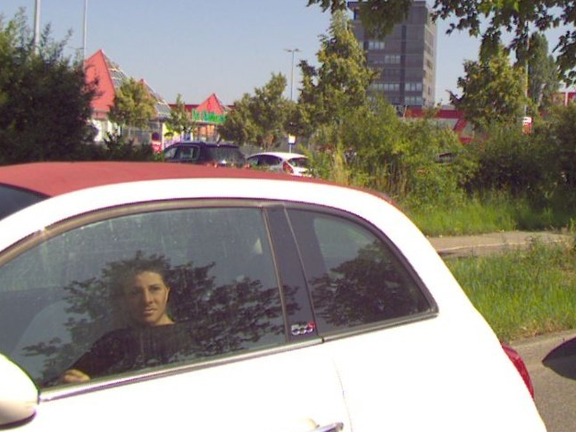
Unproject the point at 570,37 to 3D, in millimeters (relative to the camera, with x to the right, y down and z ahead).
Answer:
(4396, -2697, 13749)

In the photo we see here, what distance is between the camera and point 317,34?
1123 inches

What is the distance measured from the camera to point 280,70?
4790 centimetres

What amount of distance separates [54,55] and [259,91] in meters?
33.5

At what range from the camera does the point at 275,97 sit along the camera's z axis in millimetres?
48300

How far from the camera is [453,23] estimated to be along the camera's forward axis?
41.0ft

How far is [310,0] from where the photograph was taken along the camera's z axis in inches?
360

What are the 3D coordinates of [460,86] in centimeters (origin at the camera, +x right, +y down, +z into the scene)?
(665, -486, 3413)

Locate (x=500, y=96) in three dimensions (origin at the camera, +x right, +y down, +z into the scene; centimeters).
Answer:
(786, -427, 3279)

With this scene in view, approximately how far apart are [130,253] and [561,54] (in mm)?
11218

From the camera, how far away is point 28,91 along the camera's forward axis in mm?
14251

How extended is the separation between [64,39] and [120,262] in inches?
502

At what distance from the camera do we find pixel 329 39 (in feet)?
93.9

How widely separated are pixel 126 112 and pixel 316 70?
24.1 m

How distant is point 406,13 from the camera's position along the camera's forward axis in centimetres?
1359

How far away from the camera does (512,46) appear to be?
14.3 metres
